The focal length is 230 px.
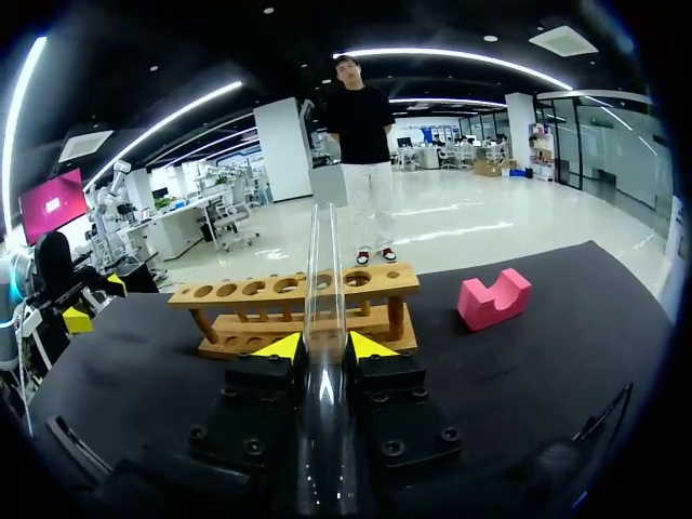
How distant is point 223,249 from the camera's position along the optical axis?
296.9 centimetres

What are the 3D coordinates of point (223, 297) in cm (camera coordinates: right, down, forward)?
(-9.4, 4.0, 18.0)

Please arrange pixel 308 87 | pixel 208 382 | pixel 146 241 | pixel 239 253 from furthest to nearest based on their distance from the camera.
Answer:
1. pixel 308 87
2. pixel 146 241
3. pixel 239 253
4. pixel 208 382

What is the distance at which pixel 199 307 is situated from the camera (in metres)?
0.185

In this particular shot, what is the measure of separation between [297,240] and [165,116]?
142.04 inches

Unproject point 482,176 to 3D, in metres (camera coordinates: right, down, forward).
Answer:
(3.576, -1.781, 4.362)

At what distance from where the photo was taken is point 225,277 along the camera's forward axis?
2.189 meters

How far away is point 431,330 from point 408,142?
6.490m

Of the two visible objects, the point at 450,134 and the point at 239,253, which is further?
the point at 450,134

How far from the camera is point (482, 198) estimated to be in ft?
9.958

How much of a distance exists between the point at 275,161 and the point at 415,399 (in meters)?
5.265

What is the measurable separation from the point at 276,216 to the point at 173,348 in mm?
3889

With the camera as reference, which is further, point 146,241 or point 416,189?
point 416,189

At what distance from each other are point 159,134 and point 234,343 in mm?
5967

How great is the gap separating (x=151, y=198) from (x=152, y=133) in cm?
207.8

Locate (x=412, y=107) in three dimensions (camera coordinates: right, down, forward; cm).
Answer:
(224.8, -403.5, 518.7)

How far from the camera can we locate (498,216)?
2330 millimetres

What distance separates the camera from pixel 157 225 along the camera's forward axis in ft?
9.247

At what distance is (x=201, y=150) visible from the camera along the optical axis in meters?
5.150

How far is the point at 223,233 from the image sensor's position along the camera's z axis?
3.241m

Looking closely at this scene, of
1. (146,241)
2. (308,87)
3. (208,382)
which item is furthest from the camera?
(308,87)

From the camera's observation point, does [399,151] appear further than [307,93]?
Yes

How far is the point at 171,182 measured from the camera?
5132 mm
